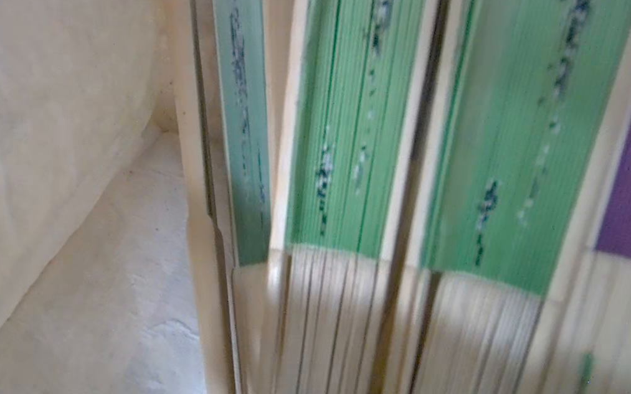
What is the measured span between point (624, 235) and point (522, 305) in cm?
2.0

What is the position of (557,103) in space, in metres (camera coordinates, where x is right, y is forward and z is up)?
(0.042, 0.084, 0.015)

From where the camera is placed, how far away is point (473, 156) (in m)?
0.087

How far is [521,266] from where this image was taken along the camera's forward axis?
8.8cm

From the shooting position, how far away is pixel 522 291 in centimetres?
8.9

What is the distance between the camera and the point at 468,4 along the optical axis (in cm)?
8.4

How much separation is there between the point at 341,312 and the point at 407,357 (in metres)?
0.016

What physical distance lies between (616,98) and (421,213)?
0.036 m

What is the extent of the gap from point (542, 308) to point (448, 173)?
1.19 inches

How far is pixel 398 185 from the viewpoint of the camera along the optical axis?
91 millimetres

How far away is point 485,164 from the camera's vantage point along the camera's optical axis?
87 millimetres

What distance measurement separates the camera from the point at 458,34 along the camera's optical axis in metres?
0.085

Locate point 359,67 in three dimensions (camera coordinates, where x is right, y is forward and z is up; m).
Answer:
(0.008, 0.089, 0.024)

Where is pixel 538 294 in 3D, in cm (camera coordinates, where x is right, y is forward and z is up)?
(4.2, 8.8, -1.8)

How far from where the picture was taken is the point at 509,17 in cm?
8.4

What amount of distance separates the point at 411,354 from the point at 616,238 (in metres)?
0.042

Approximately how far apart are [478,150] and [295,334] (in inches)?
2.09

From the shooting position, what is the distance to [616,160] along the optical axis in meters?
0.082
